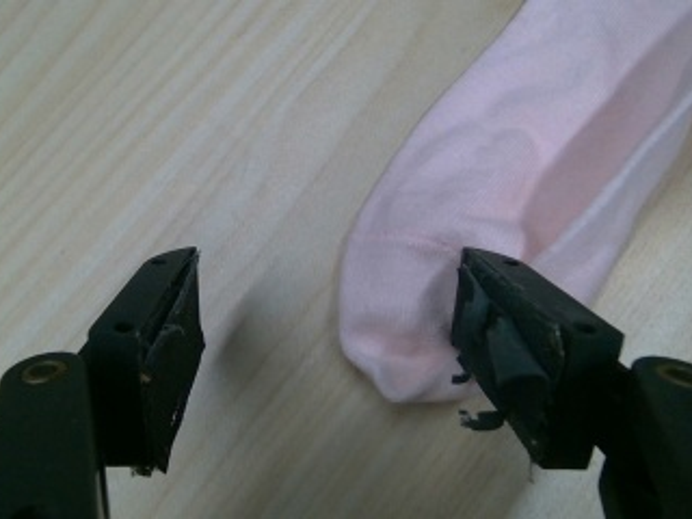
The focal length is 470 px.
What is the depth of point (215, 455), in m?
0.11
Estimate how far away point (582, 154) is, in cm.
11.7
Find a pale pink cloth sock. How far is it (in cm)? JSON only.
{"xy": [537, 154], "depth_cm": 11.7}
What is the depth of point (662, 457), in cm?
5.2
